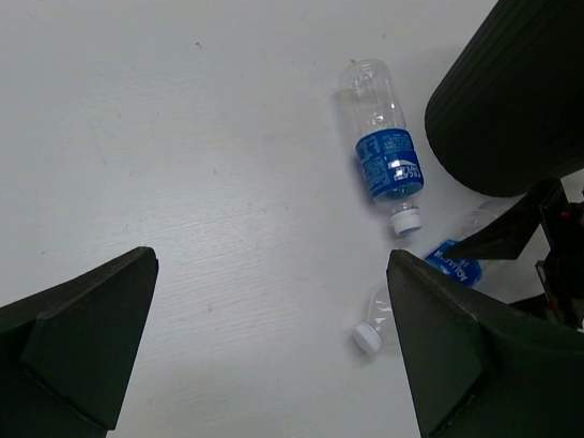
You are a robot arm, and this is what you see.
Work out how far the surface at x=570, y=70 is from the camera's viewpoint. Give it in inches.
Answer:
approx. 13.4 inches
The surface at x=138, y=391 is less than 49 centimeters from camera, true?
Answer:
yes
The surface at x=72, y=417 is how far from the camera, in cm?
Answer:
approx. 9.5 centimeters
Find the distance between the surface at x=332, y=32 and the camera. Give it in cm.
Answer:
approx. 57.1 centimeters
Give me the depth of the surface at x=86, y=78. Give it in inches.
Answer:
approx. 18.6 inches
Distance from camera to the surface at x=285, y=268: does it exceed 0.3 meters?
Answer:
yes
